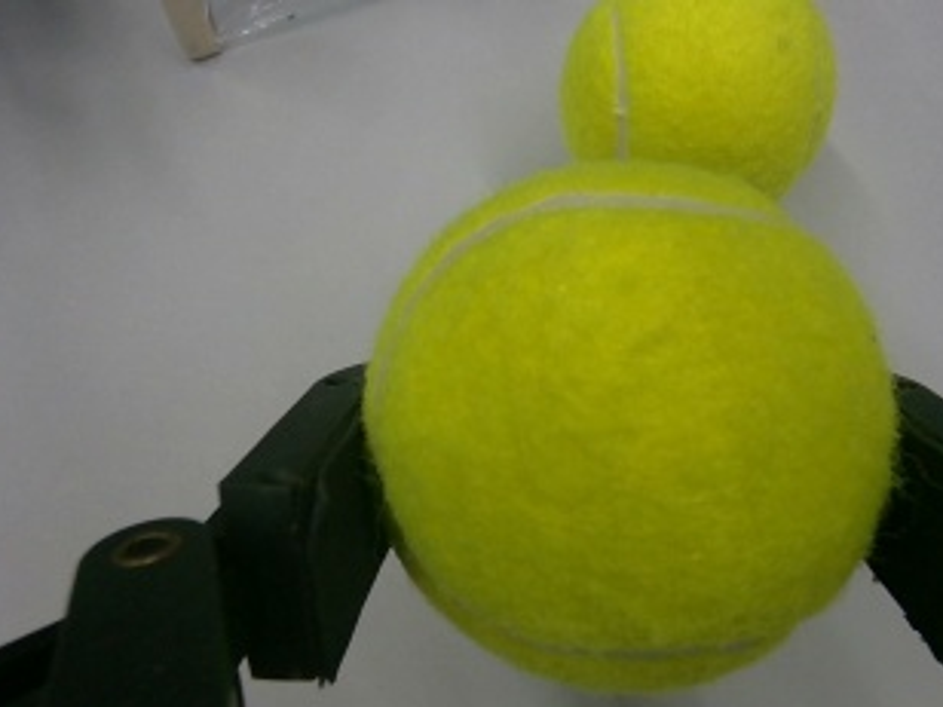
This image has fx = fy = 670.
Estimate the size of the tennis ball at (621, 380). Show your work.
True size: about 5.7 cm
Edge pixels: (569, 170), (697, 680)
Size in pixels = sqrt((697 - 569)^2 + (680 - 170)^2) = 526 px
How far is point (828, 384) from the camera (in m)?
0.067
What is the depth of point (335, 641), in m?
0.072
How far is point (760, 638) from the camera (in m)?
0.067
